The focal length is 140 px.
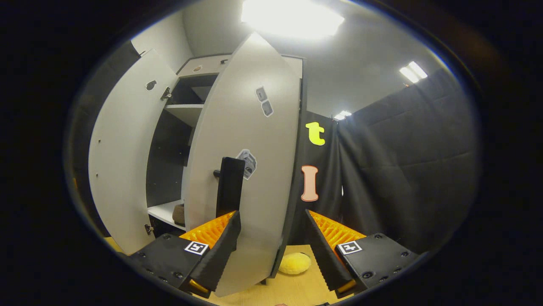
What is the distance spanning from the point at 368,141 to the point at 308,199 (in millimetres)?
690

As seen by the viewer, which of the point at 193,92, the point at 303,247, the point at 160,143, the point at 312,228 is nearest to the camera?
the point at 312,228

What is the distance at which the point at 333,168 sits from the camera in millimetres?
1120

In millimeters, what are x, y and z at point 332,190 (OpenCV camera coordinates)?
(520, 330, 1050)

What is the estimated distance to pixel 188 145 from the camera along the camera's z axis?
60.7cm

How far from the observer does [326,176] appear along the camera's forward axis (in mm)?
1090

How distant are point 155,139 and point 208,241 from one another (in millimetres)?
484

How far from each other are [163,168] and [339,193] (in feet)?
4.003

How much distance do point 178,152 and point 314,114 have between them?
4.228 feet

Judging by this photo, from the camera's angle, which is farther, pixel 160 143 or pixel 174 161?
pixel 174 161

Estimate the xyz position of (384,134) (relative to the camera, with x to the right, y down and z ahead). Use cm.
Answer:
(76.1, -16.5, 67.6)

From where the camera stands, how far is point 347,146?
108.4 cm

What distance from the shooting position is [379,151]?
0.709m

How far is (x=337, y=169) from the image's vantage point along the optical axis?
111.6 cm

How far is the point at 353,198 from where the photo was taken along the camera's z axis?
0.863 m

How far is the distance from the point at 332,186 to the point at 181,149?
1129 millimetres

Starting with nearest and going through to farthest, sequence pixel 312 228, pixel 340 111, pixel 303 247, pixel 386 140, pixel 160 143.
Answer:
pixel 312 228, pixel 160 143, pixel 386 140, pixel 303 247, pixel 340 111

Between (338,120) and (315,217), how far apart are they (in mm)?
1472

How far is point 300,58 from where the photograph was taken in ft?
1.387

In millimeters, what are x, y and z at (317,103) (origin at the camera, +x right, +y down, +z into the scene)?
(524, -685, 1414)

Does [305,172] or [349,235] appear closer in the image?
[349,235]

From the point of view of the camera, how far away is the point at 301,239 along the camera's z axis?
92.6 centimetres

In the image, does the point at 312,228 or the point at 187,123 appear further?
the point at 187,123
